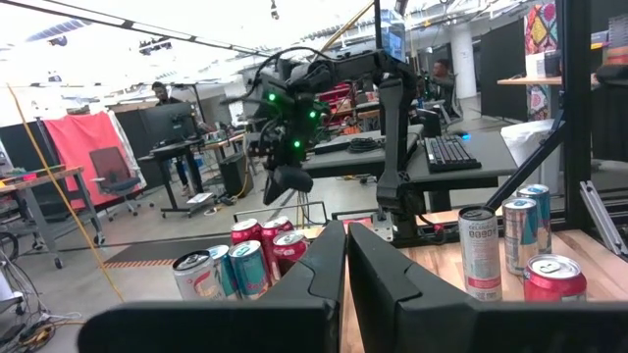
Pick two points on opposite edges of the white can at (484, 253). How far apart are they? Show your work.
Real size ~ 5.5 cm
Edges: (463, 255), (499, 252)
Size in the image = sqrt((499 - 463)**2 + (255 - 252)**2) = 36 px
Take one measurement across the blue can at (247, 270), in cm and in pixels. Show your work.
Real size ~ 5.0 cm
Edges: (234, 274), (265, 265)
Size in the image = sqrt((265 - 234)**2 + (274 - 265)**2) = 32 px
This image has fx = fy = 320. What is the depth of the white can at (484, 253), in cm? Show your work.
Distance = focal length * real size / size in the image = 320 * 5.5 / 36 = 48.9 cm
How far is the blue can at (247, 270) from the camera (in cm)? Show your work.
Distance = focal length * real size / size in the image = 320 * 5.0 / 32 = 50.0 cm
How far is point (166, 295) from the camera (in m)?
2.441
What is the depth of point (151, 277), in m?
2.783
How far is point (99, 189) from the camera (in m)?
4.561
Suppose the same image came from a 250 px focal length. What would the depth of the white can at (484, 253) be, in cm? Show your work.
Distance = focal length * real size / size in the image = 250 * 5.5 / 36 = 38.2 cm
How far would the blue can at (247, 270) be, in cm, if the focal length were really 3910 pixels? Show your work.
Distance = focal length * real size / size in the image = 3910 * 5.0 / 32 = 610.9 cm
